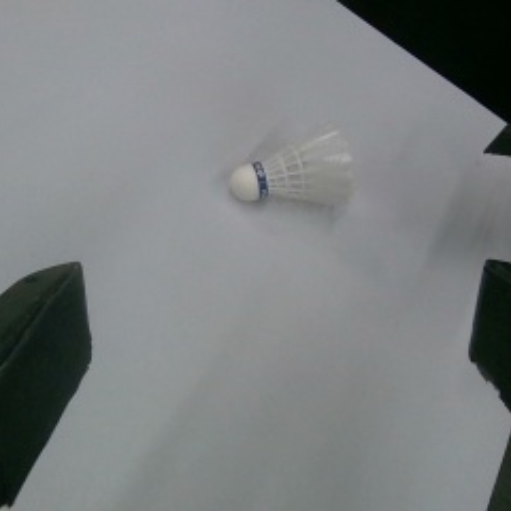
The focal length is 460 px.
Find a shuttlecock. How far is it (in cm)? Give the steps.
Position in the image: (294, 175)
Endpoints: (237, 168), (352, 168)
Size in pixels = 352 − 237 = 115 px
Actual size ≈ 7.8 cm
Distance from the camera = focal length × actual size / size in pixels = 460 × 7.8 / 115 = 31.2 cm
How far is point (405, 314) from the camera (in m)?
0.333
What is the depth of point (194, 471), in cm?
24.7
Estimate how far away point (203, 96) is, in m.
0.369
